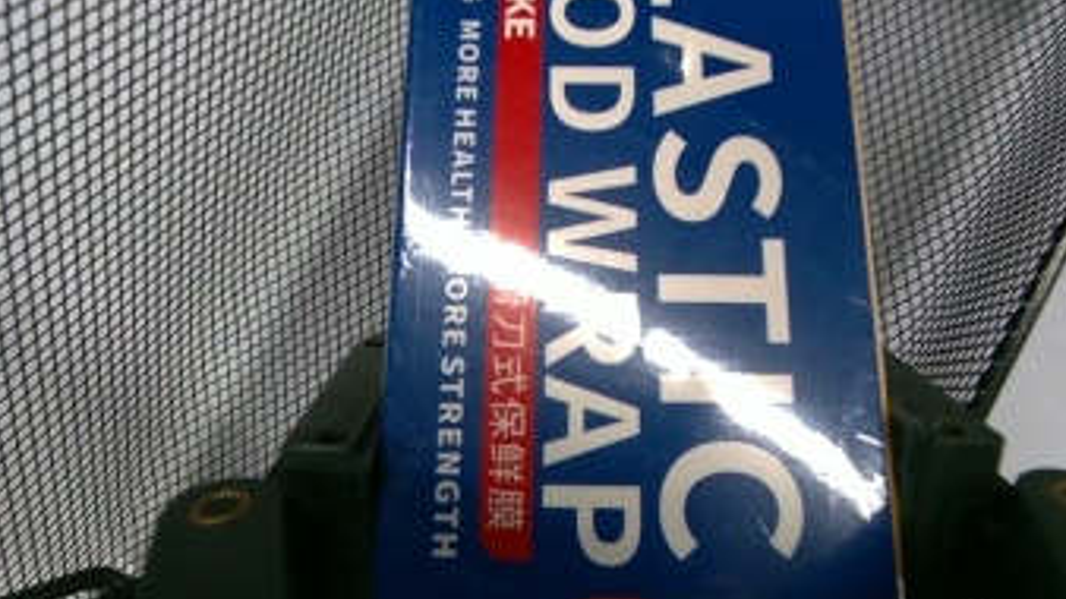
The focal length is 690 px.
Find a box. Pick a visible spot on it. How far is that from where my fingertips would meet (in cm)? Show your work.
Where the fingertips would meet: pixel (605, 361), depth ≈ 11.2 cm
Box: pixel (632, 543), depth ≈ 5.9 cm
Forward = object depth - fingertip depth = 5.9 - 11.2 = -5.3 cm
Right of the fingertips ≈ -0.2 cm
Down from the fingertips ≈ 1.3 cm
Total distance = sqrt(forward^2 + right^2 + down^2) = sqrt((-5.3)^2 + (-0.2)^2 + 1.3^2) = 5.5 cm
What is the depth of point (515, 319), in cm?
6.2
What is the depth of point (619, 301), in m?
0.062
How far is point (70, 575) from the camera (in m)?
0.207
